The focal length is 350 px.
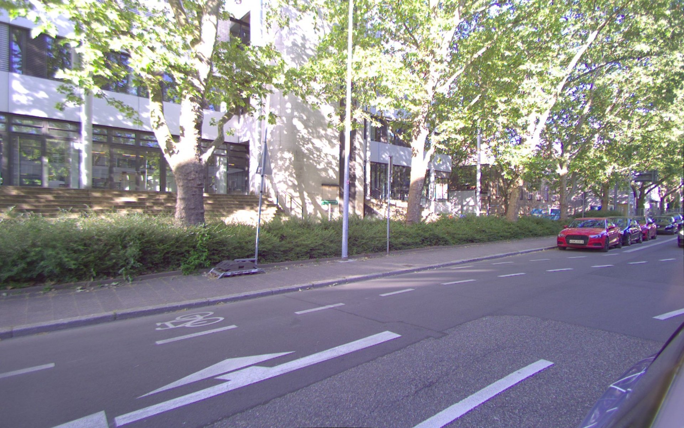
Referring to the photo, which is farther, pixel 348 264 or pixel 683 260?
pixel 683 260

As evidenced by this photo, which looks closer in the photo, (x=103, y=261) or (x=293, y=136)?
(x=103, y=261)

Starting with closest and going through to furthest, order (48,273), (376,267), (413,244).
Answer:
(48,273) < (376,267) < (413,244)

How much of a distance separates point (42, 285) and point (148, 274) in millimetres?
1679

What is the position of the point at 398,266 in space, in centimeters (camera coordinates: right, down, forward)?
(169, 150, 981)

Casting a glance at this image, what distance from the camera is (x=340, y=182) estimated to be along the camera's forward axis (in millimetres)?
21212

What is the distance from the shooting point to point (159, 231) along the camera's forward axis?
796cm

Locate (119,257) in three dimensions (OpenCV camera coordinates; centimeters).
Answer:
(-431, 91, 699)

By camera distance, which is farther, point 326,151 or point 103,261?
point 326,151

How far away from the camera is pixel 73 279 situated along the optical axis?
21.5 feet

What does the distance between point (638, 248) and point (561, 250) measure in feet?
12.4

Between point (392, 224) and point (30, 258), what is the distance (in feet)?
33.6

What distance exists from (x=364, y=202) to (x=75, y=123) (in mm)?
16342

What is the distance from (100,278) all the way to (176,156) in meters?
3.07

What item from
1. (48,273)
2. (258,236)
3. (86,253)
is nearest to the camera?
(48,273)

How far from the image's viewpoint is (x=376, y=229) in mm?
12430

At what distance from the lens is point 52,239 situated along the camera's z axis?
254 inches

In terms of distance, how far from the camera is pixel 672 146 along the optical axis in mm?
31600

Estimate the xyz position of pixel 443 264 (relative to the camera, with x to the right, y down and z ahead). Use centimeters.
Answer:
(319, 159, 1062)

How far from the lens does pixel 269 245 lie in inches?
358

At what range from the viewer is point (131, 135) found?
743 inches

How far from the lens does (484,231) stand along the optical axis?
54.9 ft

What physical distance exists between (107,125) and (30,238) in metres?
14.0
